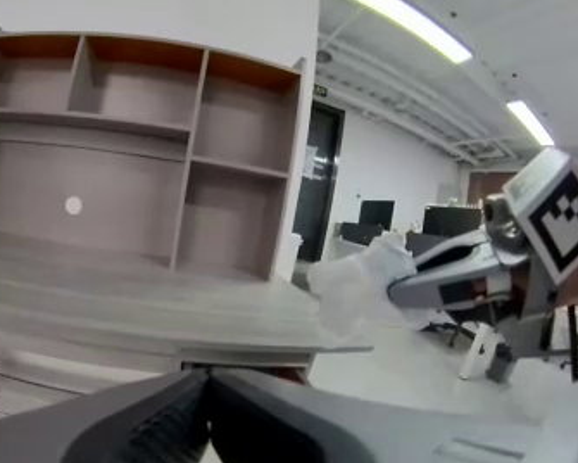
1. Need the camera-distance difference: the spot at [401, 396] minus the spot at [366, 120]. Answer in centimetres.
-253.0
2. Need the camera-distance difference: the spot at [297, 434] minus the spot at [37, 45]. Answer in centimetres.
-31.8
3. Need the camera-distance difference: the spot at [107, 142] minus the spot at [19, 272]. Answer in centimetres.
27.3
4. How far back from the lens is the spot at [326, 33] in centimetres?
235.9
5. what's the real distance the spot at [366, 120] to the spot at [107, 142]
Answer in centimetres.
412.9
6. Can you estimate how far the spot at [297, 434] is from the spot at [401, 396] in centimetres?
186.8
